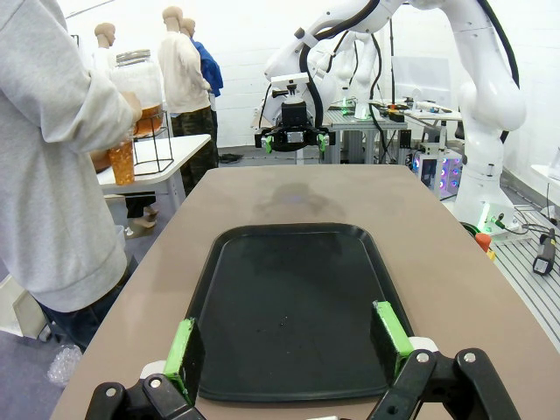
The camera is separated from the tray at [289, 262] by 48.4 cm.
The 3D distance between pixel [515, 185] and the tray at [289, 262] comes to 361.8 cm.
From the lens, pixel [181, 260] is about 50.0 cm away.
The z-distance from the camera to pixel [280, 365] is 31.8 cm.
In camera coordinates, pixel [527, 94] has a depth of 234.1 cm.
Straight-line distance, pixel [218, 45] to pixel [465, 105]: 352.3 cm.
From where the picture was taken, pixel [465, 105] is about 68.7 cm away.
